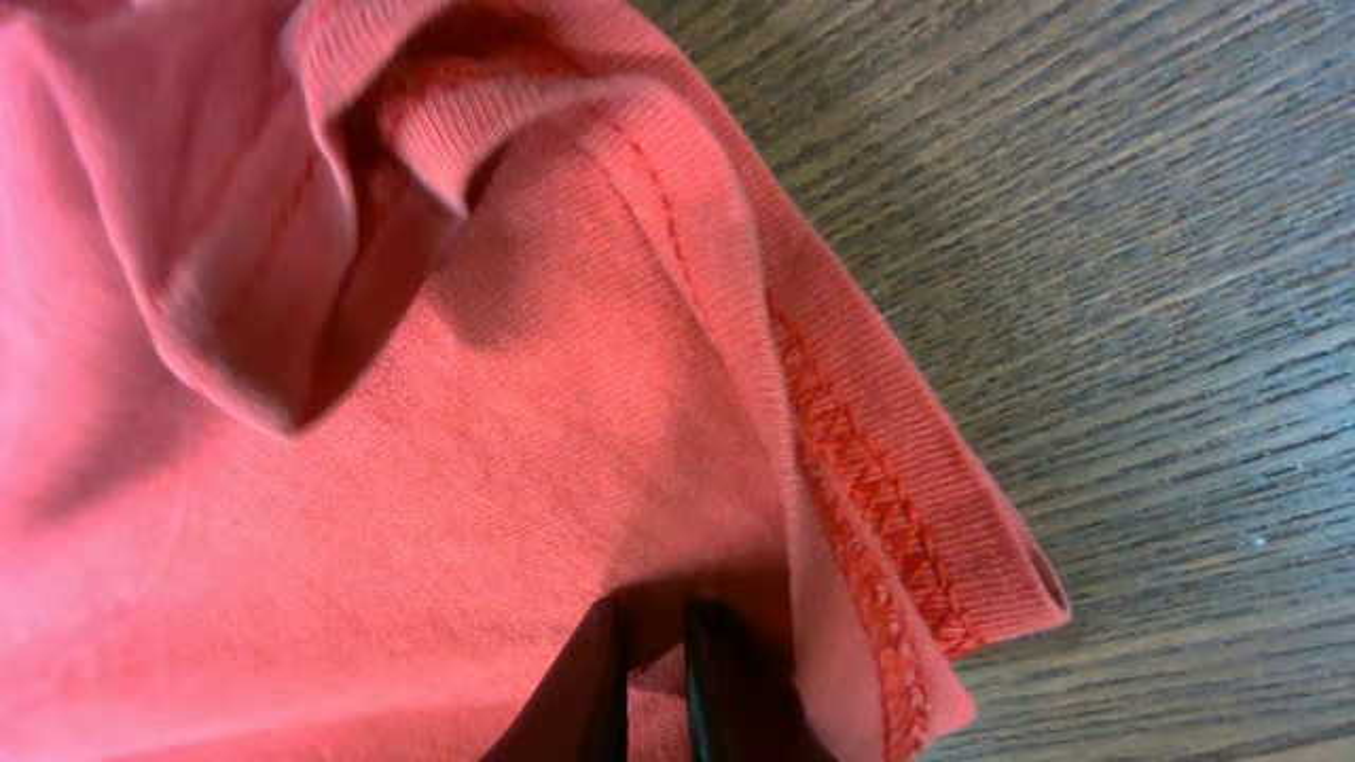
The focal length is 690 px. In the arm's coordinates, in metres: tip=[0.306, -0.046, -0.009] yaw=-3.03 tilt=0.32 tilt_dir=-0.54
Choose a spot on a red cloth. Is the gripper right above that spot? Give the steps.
Red cloth: pixel (458, 371)
Going straight down, the gripper lands at: (670, 628)
Offset right in the picture ≈ -0.030 m
Offset up in the picture ≈ 0.035 m
Picture right, in the arm's axes = (cos(yaw), sin(yaw)) = (cos(-3.03), sin(-3.03)) = (-0.994, -0.111)
Picture up, in the arm's axes = (-sin(yaw), cos(yaw)) = (0.111, -0.994)
Move = offset right × picture right + offset up × picture up = -0.030 × (-0.994, -0.111) + 0.035 × (0.111, -0.994) = (0.034, -0.031) m
New position = tip + move = (0.306, -0.046) + (0.034, -0.031) = (0.340, -0.077) m
Length of the move = √(0.034² + (-0.031)²) = 0.046 m
Lined up (within 0.02 m)? 0.046 ≥ 0.02, so no
